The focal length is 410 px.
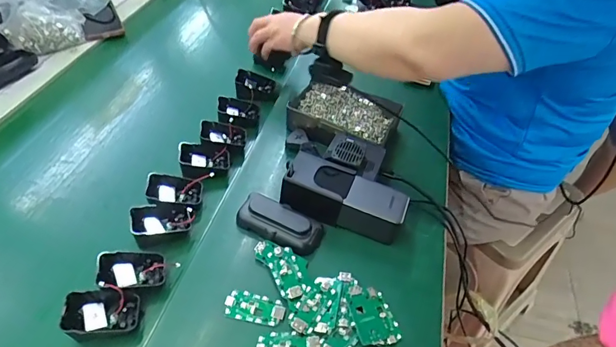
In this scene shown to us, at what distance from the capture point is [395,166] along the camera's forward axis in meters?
0.69

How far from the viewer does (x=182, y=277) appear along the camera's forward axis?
1.544 ft

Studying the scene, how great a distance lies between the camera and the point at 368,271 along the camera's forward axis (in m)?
0.49

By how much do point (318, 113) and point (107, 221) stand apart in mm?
357

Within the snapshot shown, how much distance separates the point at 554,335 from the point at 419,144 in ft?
3.00

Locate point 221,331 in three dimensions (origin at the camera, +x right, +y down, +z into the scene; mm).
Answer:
(-91, 167, 431)

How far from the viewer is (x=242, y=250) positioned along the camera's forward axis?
0.49 meters

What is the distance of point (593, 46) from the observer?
54.6cm

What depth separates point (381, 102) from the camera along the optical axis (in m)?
0.67

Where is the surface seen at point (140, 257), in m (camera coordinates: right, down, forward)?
(-0.192, 0.096, 0.469)

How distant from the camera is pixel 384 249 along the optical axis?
1.707 feet

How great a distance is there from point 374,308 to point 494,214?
42.1 centimetres

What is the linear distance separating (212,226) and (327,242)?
0.15 metres

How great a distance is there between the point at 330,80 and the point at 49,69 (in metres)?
0.51

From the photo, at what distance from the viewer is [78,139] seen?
63.7 cm

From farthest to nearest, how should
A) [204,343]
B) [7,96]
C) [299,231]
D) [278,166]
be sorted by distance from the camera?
[7,96] → [278,166] → [299,231] → [204,343]

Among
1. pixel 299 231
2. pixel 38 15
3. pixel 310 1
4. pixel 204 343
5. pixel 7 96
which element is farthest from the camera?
pixel 310 1

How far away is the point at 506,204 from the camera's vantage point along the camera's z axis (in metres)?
0.75

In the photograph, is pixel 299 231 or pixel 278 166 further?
pixel 278 166

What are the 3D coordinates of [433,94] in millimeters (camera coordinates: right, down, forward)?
(208, -131, 678)

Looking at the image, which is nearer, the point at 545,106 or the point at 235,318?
the point at 235,318

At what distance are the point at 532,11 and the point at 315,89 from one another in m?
0.33
